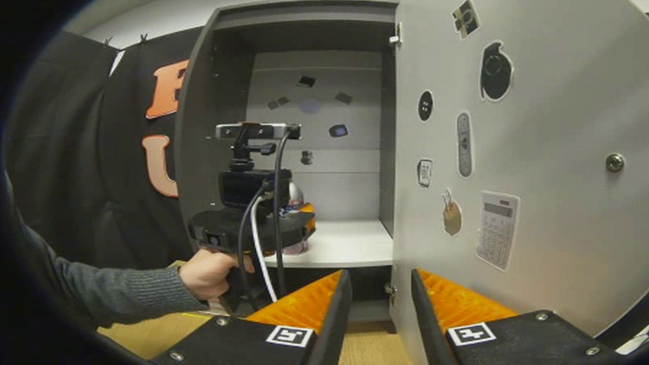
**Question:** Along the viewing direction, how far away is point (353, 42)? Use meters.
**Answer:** 0.59 meters or so.

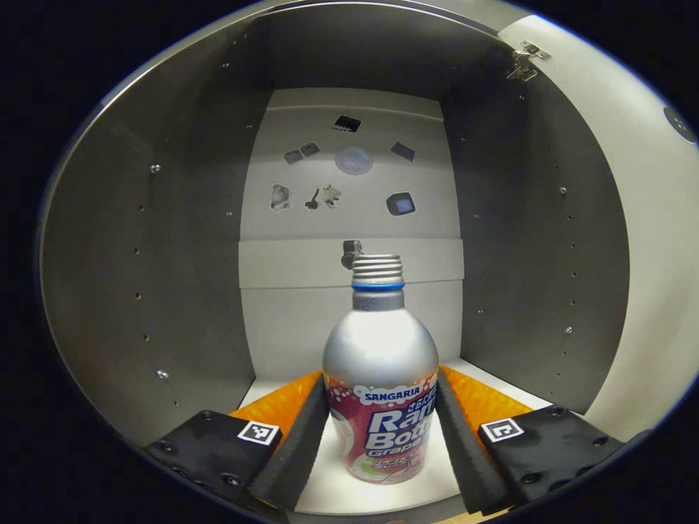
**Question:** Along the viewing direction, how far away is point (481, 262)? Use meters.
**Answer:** 0.29 meters or so.

